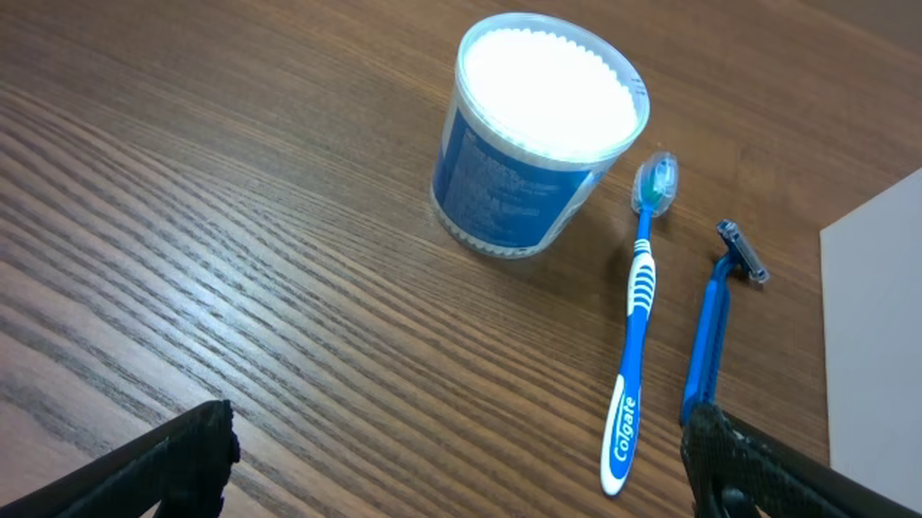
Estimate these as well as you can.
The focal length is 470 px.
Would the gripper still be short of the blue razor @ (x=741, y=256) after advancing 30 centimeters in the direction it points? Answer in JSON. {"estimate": false}
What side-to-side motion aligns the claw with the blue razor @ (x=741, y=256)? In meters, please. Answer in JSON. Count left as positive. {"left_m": -0.155}
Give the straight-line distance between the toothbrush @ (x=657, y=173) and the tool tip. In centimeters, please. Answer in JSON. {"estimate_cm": 22.0}
